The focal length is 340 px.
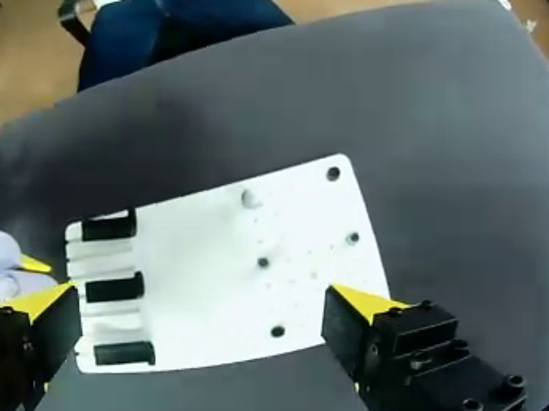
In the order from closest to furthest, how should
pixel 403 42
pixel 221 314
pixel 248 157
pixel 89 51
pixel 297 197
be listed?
1. pixel 221 314
2. pixel 297 197
3. pixel 248 157
4. pixel 403 42
5. pixel 89 51

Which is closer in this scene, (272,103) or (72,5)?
(272,103)

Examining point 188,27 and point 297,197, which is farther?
point 188,27

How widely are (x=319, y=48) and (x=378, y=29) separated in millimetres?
86

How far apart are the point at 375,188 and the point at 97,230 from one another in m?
0.265

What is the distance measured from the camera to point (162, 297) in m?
0.287

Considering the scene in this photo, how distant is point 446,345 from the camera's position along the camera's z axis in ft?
0.247

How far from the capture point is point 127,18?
27.85 inches

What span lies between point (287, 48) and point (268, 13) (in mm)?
438

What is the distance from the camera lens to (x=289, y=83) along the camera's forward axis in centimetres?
35.0

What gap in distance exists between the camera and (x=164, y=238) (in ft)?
0.995

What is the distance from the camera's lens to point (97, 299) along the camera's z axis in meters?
0.266

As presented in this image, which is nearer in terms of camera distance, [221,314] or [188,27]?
[221,314]

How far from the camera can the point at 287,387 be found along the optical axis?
0.264 m

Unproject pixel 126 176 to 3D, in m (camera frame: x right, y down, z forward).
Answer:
(-0.157, -0.029, 0.332)

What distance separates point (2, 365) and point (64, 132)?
0.391 metres

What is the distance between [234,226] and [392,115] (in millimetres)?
199

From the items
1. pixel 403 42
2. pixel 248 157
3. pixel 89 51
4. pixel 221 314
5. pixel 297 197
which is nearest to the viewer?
pixel 221 314

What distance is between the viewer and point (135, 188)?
327mm

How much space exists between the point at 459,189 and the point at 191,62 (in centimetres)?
33.4

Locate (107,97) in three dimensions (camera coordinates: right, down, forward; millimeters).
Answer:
(-206, -134, 367)

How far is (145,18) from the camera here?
71.9cm

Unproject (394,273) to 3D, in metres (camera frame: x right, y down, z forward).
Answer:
(0.109, 0.062, 0.286)
